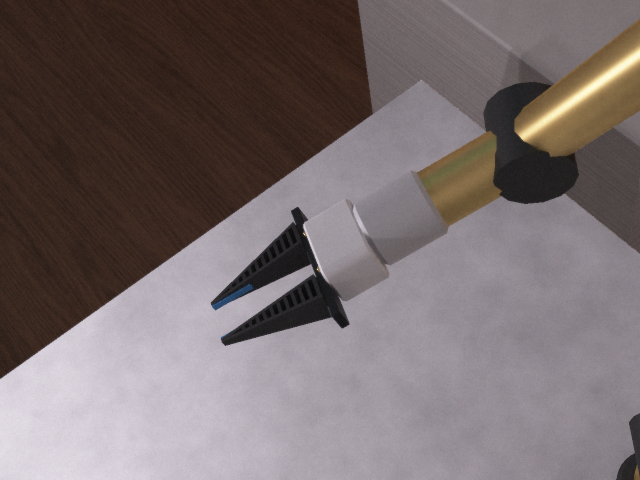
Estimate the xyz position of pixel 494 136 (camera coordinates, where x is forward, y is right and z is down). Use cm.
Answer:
(69.9, 10.8, -6.4)

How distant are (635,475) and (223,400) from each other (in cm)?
40.3

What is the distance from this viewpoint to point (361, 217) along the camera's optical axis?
0.71 m

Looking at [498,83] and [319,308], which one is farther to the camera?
[498,83]

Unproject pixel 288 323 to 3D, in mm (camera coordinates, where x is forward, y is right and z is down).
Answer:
(718, -20, 53)

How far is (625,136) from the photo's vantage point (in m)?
1.37

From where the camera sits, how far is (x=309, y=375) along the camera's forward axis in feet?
3.73

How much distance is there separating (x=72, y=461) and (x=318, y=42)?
1.63 metres

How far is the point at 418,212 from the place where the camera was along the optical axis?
0.70 metres

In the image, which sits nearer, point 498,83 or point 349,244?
point 349,244

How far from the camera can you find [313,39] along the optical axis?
8.513 ft

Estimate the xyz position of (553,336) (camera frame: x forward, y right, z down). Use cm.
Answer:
(112.8, 23.3, 9.6)

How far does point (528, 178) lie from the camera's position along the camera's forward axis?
69.4 centimetres

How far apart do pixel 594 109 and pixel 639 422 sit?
407mm

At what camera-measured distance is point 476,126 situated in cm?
128.9

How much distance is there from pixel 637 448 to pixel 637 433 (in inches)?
0.48

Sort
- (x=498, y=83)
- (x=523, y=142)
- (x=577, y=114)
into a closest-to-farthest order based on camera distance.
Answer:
(x=577, y=114)
(x=523, y=142)
(x=498, y=83)

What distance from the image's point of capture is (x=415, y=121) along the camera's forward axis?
1304 millimetres

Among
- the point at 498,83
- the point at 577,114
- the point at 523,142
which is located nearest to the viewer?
the point at 577,114

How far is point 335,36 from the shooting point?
259.1 cm

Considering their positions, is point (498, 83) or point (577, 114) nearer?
point (577, 114)

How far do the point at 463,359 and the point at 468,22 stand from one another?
22.14 inches
